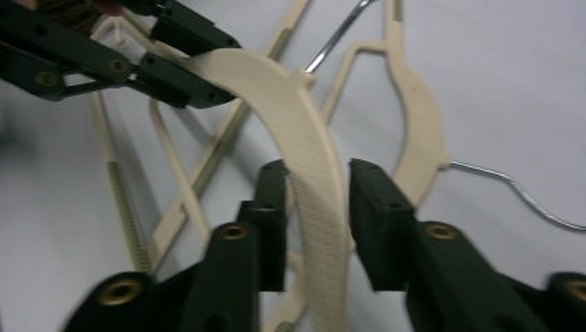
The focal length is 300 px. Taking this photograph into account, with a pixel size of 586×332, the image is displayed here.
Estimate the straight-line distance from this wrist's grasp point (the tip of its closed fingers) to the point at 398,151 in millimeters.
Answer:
75

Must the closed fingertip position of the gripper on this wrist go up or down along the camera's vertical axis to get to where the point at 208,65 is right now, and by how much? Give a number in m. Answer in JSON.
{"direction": "up", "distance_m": 0.050}

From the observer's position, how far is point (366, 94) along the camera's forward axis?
0.618 ft

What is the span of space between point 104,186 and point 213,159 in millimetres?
74

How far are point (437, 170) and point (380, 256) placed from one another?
0.102 metres

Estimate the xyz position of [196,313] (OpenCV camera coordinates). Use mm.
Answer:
(-15, 23, 47)

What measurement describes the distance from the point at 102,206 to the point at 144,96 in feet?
0.285

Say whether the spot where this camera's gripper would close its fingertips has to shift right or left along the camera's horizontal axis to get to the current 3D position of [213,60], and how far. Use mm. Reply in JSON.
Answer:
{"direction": "left", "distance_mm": 43}

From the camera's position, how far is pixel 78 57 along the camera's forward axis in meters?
0.104

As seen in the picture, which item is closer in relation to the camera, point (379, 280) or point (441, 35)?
point (379, 280)

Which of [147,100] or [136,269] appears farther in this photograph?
[147,100]

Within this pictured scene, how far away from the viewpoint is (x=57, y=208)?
18.6cm

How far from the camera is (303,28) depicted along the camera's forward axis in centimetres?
22.8

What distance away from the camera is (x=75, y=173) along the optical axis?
0.197 meters

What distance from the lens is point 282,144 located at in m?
0.095

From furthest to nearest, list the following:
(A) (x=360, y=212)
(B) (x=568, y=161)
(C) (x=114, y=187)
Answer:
(C) (x=114, y=187) > (B) (x=568, y=161) > (A) (x=360, y=212)

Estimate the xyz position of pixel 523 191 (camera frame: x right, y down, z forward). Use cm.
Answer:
(11.1, 1.3, 14.4)

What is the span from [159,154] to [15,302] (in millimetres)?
107

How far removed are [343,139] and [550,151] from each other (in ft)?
0.344

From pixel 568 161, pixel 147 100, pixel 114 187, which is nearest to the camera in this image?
pixel 568 161

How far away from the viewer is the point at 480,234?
0.456ft

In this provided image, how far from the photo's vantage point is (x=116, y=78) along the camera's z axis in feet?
0.372

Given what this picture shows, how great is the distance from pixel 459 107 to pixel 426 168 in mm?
48

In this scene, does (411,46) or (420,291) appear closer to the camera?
(420,291)

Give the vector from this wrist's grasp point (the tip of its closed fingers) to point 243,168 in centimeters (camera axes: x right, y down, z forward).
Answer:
(-3.7, -0.5, 6.5)

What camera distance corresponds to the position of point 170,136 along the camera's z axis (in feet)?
0.652

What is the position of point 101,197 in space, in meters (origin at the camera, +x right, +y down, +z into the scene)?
(-0.118, 0.019, 0.184)
